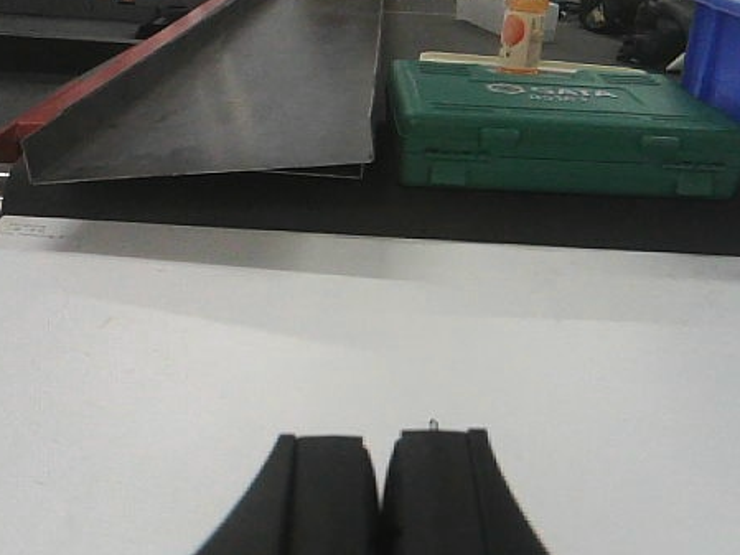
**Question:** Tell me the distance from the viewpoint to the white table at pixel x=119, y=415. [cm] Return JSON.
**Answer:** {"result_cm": 49.0}

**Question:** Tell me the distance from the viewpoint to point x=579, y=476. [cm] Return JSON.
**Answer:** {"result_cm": 46.3}

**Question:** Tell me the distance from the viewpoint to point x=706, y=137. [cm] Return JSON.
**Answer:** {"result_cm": 77.7}

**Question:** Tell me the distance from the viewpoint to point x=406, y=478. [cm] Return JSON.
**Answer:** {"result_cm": 10.1}

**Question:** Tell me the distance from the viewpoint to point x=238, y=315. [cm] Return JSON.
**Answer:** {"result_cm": 61.5}

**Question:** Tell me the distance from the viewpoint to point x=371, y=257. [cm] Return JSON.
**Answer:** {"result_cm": 72.8}

